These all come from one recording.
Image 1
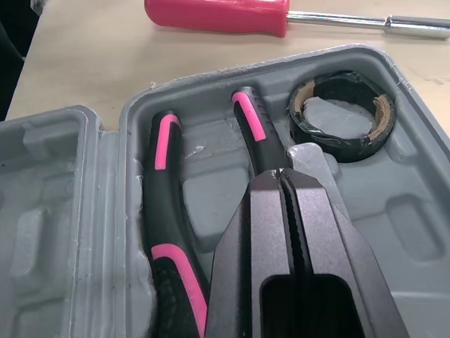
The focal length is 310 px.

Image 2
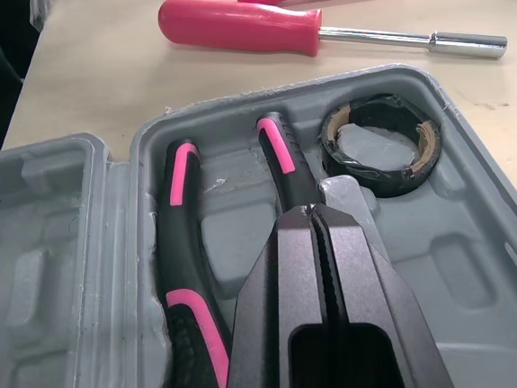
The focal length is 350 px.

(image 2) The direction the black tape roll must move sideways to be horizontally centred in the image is left.
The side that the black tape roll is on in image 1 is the right.
